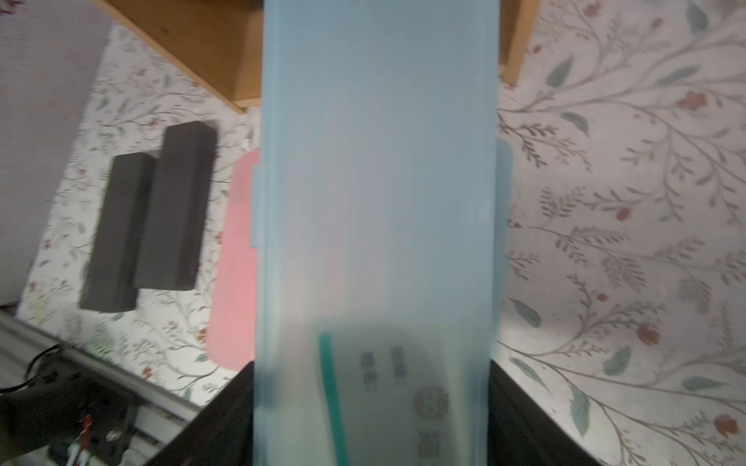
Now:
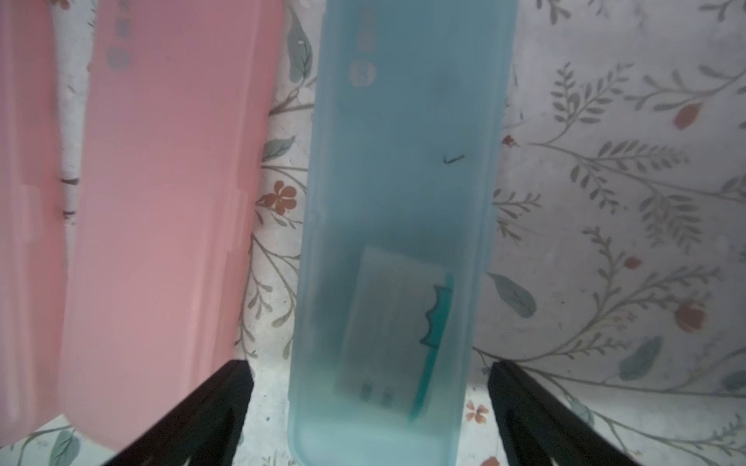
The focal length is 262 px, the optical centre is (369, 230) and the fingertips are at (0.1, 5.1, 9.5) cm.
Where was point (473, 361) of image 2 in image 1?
[500, 353]
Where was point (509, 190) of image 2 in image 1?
[519, 251]
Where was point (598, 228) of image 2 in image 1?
[576, 275]
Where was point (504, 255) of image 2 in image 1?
[519, 288]
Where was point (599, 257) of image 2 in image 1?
[579, 292]
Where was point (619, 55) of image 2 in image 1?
[576, 182]
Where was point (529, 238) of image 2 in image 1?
[533, 279]
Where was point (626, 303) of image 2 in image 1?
[601, 323]
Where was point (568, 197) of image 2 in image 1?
[555, 256]
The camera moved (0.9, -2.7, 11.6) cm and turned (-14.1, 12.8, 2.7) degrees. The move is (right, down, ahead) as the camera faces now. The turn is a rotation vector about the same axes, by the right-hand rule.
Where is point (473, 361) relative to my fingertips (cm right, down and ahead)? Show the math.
Same point in image 1: (500, 353)
Lens distortion: small
With the camera's turn undone = (500, 353) rotated by (14.1, -12.8, -2.7) degrees = (430, 271)
Parallax in y = 271 − 361 = -90 px
Pixels from centre = 271 − 230 = 41 px
Depth = (focal length × move down − pixels from centre × move ahead) ÷ parallax = (262 × (-2.7) − 41 × 11.6) ÷ (-90) = (-707.4 − 475.6) ÷ (-90) = -1183 ÷ (-90) = 13.1 cm
Right of the camera ≈ 5.2 cm
Down from the camera ≈ 6.2 cm
Offset = (right, down, depth) − fingertips = (5.2, 6.2, 13.1) − (0.1, 5.1, 9.5) = (5.1, 1.1, 3.6) cm
Between the fingers? no
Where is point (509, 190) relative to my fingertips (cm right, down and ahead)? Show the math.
Same point in image 1: (519, 251)
Lens distortion: small
With the camera's turn undone = (519, 251) rotated by (14.1, -12.8, -2.7) degrees = (450, 182)
Parallax in x = 450 − 509 = -59 px
Pixels from centre = 450 − 369 = 81 px
Depth = (focal length × move right − pixels from centre × move ahead) ÷ parallax = (262 × 0.9 − 81 × 11.6) ÷ (-59) = (235.8 − 939.6) ÷ (-59) = -703.8 ÷ (-59) = 11.9 cm
Right of the camera = (x − centre x) × depth ÷ focal length = (509 − 369) × 11.9 ÷ 262 = 6.4 cm
Down from the camera = (y − centre y) × depth ÷ focal length = (190 − 230) × 11.9 ÷ 262 = -1.8 cm
Offset = (right, down, depth) − fingertips = (6.4, -1.8, 11.9) − (0.1, 5.1, 9.5) = (6.3, -6.9, 2.4) cm
Between the fingers? no
